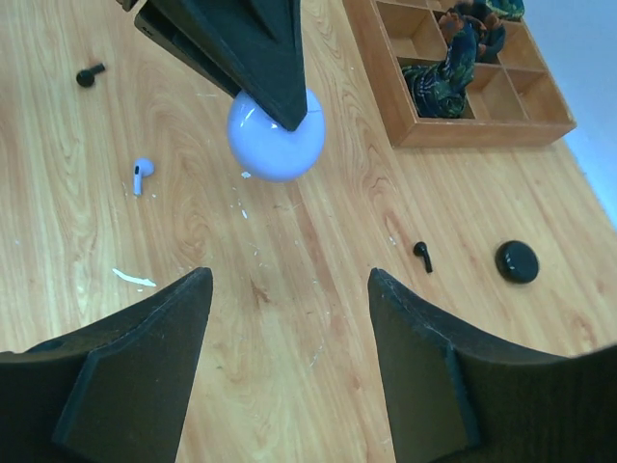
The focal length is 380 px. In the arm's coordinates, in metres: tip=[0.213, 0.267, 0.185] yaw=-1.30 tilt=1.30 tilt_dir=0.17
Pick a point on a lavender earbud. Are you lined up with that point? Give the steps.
Lavender earbud: at (145, 166)
Spot straight below the gripper: (225, 335)
Error right in the picture ~ -0.080 m
Error up in the picture ~ 0.133 m
Picture right, in the arm's axes = (cos(yaw), sin(yaw)) = (cos(-1.30), sin(-1.30)) = (0.267, -0.964)
Picture up, in the arm's axes = (-sin(yaw), cos(yaw)) = (0.964, 0.267)
Move = error right * picture right + error up * picture up = -0.080 * (0.267, -0.964) + 0.133 * (0.964, 0.267) = (0.107, 0.113) m
Goal = tip + move = (0.213, 0.267) + (0.107, 0.113) = (0.320, 0.380) m
Length of the move = sqrt(0.107**2 + 0.113**2) = 0.156 m
Lined up (within 0.02 m)? 0.156 >= 0.02, so no
